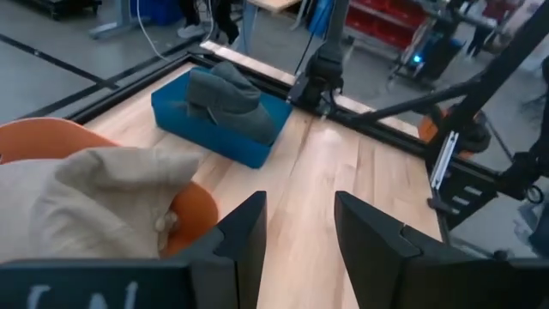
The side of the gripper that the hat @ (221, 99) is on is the left.
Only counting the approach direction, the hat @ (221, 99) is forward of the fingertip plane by 41.5 cm.
